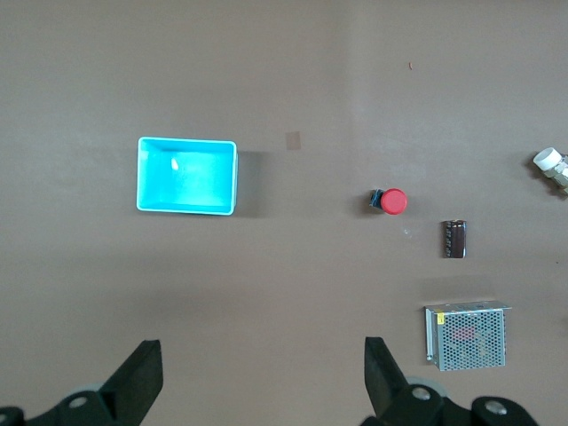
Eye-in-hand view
1. Based on this photo, what's the distance between the spot at pixel (339,34) and the spot at pixel (35,171) (inches)?
Approx. 21.8 inches
2. Please give distance of the spot at pixel (128,158) from the spot at pixel (109,172). Use inches.
Approx. 1.6 inches
3. What is the Euclidean distance between the spot at pixel (404,283) and the spot at pixel (77,360) (inches)?
Approx. 22.9 inches
4. How far does the spot at pixel (415,330) lie from the point of view of this shot (inches)?
Approx. 23.4 inches
5. Please report the distance between the lens and the spot at pixel (404,283). Use inches.
Approx. 23.2 inches
6. How far away from the viewer does the spot at pixel (77,360) sit (inches)?
Approx. 23.3 inches
